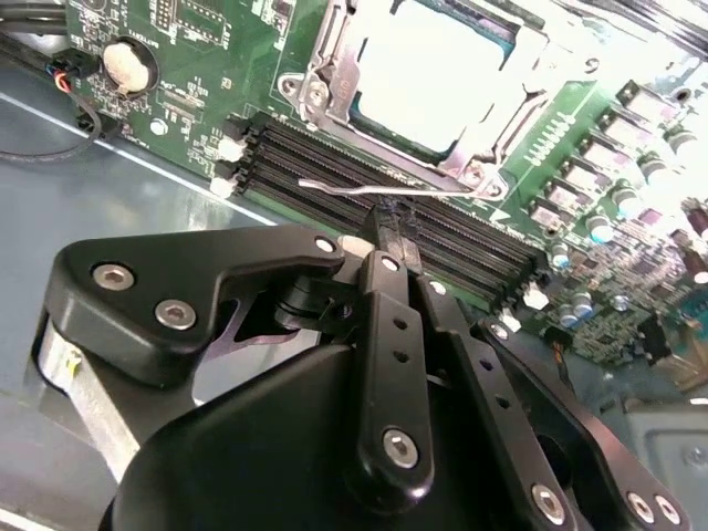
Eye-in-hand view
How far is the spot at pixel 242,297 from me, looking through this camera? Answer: Close to 9.5 centimetres.
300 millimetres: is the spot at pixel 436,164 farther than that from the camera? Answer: no
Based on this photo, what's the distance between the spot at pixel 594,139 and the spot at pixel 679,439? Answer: I'd say 11.8 centimetres.
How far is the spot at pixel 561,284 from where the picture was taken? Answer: Depth: 18.5 centimetres.
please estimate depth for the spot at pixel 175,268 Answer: About 8.0 centimetres.
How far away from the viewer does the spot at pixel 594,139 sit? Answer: About 15.7 centimetres from the camera.
